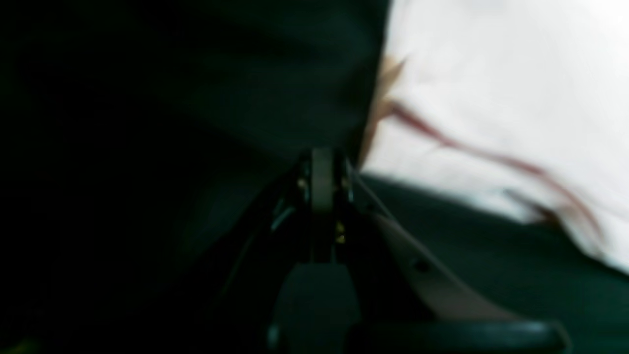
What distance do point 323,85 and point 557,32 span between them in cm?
21.4

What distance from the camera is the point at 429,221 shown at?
185mm

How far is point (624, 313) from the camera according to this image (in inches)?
7.30

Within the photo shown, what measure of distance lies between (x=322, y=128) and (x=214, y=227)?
98mm

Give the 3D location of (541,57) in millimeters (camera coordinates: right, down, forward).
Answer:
(185, -102, 219)

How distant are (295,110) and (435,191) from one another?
11.4cm

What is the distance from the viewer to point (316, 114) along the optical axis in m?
0.188

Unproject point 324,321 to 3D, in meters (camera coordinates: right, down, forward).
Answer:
(0.003, 0.091, 0.172)

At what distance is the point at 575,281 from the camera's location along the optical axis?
18.7 cm

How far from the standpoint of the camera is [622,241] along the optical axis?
0.195 m

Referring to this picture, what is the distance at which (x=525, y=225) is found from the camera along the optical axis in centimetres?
19.1

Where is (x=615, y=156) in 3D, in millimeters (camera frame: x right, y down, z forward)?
(238, -19, 210)

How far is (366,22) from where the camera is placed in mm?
205

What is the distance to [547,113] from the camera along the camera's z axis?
0.691 ft

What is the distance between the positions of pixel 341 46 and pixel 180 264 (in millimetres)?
187

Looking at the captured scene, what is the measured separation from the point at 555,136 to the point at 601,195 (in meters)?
0.056

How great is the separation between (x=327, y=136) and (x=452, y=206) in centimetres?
10.1

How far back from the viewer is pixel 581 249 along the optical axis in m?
0.191
